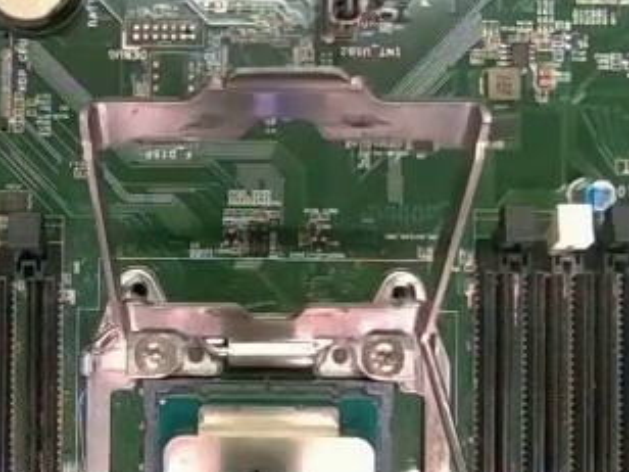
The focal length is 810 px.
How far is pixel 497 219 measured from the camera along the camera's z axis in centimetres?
17.8

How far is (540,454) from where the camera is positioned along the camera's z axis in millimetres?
179

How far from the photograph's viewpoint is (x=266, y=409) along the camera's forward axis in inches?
6.62

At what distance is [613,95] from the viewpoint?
7.13 inches

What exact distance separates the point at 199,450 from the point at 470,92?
3.74 inches

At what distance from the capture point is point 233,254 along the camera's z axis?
17.4 cm

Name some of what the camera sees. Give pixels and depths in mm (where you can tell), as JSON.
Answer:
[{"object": "cpu", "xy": [211, 448], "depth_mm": 166}, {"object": "hinged metal load plate", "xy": [282, 121]}]

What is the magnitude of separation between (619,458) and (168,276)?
103 mm

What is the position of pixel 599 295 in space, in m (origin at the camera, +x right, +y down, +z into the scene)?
(0.059, 0.012, 0.177)

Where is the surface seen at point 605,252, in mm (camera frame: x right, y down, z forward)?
(59, 3, 172)

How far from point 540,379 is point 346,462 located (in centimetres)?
4.5

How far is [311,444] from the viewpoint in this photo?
16.8cm

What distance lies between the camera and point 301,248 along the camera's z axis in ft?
0.574

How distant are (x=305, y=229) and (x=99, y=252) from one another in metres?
0.045

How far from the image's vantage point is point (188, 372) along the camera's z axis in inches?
6.59
